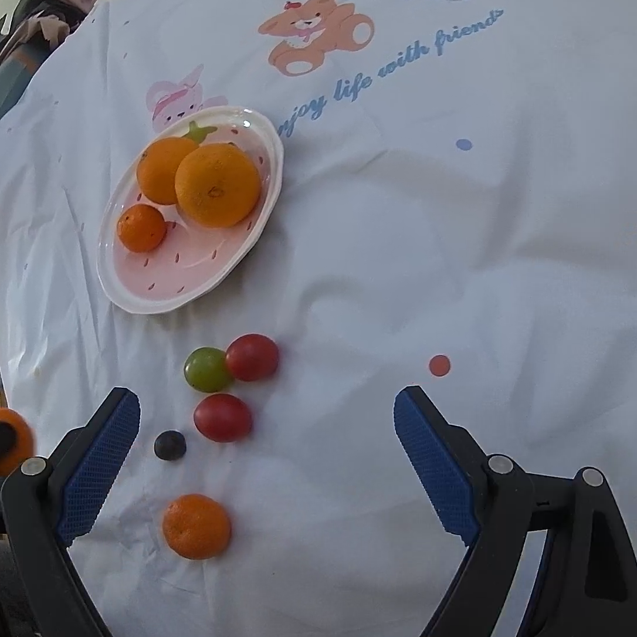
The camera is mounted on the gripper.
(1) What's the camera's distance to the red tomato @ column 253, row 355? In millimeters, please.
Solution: 215
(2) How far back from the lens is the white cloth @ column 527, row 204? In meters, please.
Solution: 0.157
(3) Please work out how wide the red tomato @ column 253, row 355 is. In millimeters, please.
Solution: 33
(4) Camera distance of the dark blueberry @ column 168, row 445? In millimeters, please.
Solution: 236
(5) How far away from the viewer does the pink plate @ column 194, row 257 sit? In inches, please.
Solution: 11.5
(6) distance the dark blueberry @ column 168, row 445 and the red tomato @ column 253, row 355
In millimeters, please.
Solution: 97
